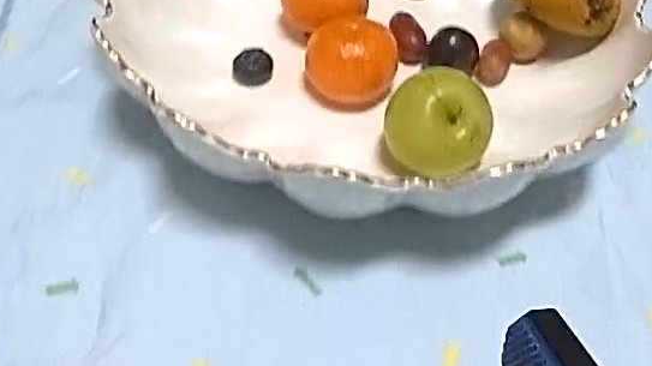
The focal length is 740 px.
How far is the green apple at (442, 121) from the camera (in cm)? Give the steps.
True size ≈ 4.7 cm
Endpoints: (384, 121), (492, 121)
Apparent size = 492 - 384 = 108 px
Depth = focal length × true size / apparent size = 740 × 4.7 / 108 = 32.2 cm
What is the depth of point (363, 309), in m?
0.286
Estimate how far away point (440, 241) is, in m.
0.308
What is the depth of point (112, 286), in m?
0.296
